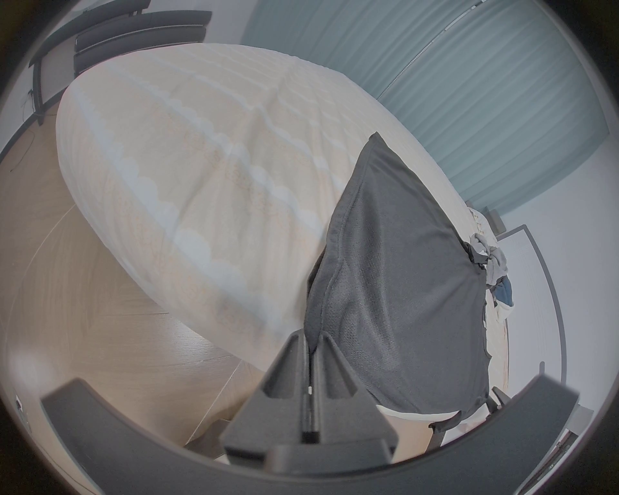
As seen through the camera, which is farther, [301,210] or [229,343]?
[301,210]

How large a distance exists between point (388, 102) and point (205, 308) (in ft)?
5.84

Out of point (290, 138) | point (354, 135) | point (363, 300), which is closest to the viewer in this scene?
point (363, 300)

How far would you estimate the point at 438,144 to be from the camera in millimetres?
1102

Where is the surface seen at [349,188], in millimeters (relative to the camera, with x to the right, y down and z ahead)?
(44, -65, 175)

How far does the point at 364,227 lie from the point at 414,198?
0.19m

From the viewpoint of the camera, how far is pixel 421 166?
0.47 m

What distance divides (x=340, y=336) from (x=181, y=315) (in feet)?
0.37

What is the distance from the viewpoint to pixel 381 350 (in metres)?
0.11

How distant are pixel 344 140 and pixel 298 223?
0.620 feet

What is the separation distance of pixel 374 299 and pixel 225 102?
255 millimetres

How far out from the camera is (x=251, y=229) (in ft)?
0.35

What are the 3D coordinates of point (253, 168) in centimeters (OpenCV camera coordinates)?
(-4.5, -6.4, 12.4)

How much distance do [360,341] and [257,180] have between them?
142 mm

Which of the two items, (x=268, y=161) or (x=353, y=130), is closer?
(x=268, y=161)

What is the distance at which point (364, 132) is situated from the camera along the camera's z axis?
302 millimetres

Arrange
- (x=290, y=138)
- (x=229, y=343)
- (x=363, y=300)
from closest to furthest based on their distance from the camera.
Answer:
(x=229, y=343) < (x=363, y=300) < (x=290, y=138)

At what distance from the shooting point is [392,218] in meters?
0.20

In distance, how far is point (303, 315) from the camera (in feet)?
0.34

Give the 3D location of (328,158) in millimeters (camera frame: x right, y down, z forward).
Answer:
(23, -106, 183)

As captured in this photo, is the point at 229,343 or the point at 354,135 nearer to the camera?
the point at 229,343

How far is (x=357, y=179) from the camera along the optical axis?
0.622ft

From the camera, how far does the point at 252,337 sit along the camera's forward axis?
95mm
